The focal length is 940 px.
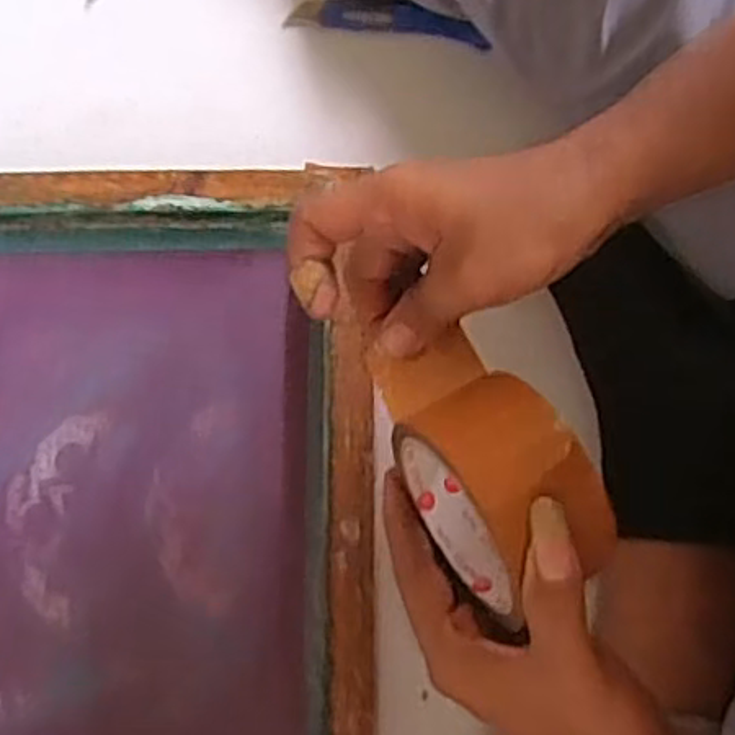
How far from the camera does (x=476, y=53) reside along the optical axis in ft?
2.132

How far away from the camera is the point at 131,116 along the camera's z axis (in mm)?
682

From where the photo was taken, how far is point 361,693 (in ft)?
1.929

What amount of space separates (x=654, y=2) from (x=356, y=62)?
23.7 cm

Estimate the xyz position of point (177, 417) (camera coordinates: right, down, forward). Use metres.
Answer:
(-0.125, 0.030, 0.653)

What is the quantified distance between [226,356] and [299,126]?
170 millimetres

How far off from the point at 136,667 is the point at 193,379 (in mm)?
181

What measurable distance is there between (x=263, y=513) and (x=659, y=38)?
39.5 centimetres

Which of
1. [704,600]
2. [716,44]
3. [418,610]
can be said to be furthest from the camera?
[704,600]

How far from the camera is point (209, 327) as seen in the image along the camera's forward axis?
25.91 inches

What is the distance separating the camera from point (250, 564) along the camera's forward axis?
650 mm

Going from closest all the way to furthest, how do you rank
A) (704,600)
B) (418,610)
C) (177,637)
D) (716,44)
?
(716,44), (418,610), (704,600), (177,637)

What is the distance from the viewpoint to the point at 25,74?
0.694 metres

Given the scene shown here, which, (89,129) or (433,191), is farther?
(89,129)

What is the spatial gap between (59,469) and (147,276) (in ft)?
0.453

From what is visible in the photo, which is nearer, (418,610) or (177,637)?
(418,610)

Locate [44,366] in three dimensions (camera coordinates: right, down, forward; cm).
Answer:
(-21.2, -0.5, 64.9)

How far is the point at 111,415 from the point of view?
64.9cm

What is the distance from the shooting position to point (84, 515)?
2.104ft

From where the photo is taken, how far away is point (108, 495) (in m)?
0.644

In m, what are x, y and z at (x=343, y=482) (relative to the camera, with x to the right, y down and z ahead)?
(-0.012, 0.068, 0.599)

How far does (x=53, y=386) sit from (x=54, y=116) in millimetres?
200

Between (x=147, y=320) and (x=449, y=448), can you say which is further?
(x=147, y=320)
